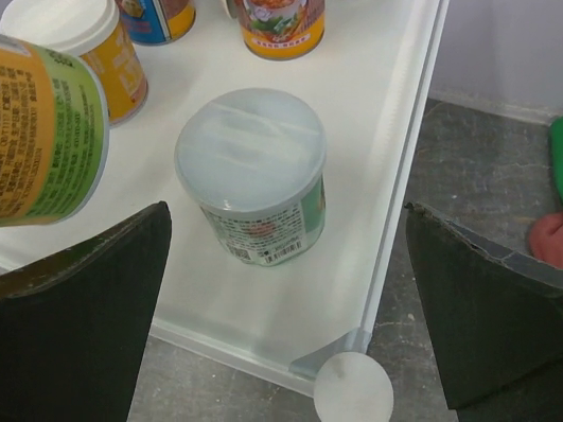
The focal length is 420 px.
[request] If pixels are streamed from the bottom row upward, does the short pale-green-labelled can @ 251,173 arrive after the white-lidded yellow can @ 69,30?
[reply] no
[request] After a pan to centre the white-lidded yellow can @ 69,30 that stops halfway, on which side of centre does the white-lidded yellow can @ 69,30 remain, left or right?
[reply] left
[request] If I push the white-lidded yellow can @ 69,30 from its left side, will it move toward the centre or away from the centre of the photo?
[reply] toward the centre
